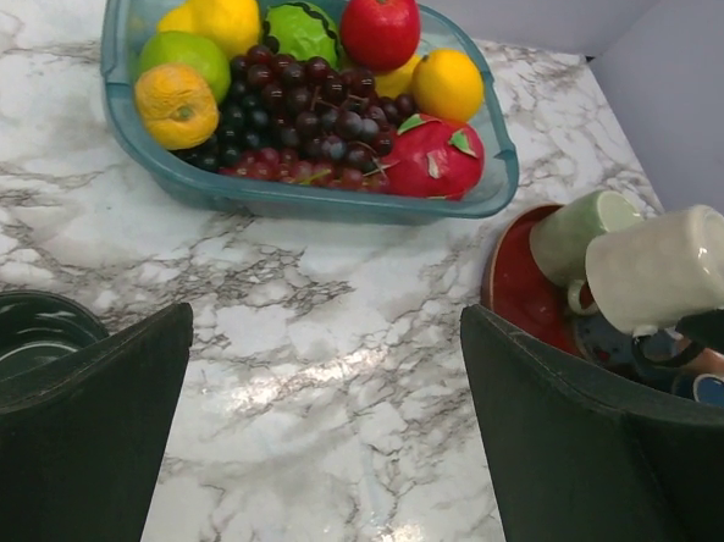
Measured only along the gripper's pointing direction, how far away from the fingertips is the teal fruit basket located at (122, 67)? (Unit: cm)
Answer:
22.9 cm
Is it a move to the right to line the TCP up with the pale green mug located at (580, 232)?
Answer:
yes
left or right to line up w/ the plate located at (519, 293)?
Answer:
right
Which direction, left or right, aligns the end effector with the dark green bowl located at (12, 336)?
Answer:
left
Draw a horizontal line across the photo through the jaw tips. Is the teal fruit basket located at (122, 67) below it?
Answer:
no
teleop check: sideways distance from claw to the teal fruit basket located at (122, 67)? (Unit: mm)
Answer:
147 mm left
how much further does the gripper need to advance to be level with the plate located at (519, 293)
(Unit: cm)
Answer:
21.6 cm
